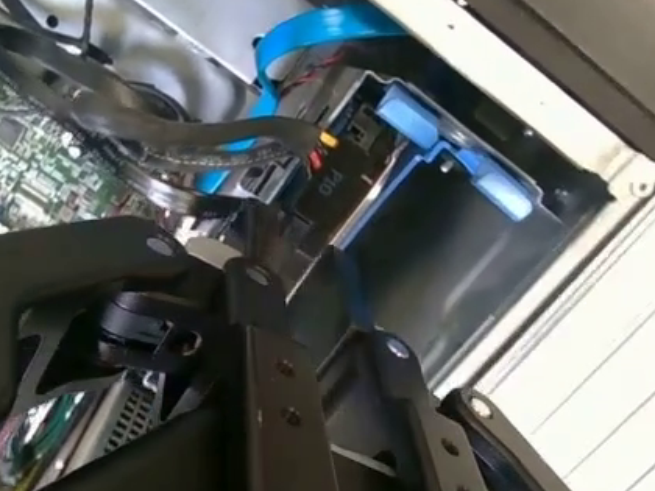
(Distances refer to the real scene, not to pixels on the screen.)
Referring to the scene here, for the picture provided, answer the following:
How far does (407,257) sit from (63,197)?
0.169 meters

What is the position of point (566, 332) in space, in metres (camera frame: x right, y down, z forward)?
(0.134, 0.049, 0.357)

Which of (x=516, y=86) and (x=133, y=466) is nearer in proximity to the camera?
(x=133, y=466)

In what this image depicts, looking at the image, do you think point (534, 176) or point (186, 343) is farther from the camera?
point (534, 176)

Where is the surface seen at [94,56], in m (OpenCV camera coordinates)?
(-0.106, -0.086, 0.276)

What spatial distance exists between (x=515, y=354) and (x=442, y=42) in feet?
0.837

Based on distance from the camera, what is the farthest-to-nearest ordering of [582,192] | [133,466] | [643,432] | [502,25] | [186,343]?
[643,432]
[582,192]
[502,25]
[186,343]
[133,466]

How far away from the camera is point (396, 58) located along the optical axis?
0.158 m

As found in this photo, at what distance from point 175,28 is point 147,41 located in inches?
3.76

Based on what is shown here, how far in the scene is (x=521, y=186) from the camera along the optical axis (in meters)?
0.167

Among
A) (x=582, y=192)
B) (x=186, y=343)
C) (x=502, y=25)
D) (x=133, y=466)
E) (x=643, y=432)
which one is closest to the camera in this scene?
(x=133, y=466)

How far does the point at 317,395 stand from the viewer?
0.092 metres

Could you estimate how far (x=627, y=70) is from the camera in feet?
0.481

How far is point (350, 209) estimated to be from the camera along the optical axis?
0.172 meters

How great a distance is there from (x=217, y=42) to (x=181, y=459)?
0.160 m

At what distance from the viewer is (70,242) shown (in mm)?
97

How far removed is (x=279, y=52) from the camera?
154mm

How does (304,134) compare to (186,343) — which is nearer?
(186,343)

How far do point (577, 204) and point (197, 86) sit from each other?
192 mm

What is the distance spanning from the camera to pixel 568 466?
1.261 ft

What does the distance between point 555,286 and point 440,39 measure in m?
0.069

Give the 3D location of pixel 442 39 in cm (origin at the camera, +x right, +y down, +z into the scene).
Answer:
(2.5, -4.6, 14.3)

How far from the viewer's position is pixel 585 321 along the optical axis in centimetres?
35.6
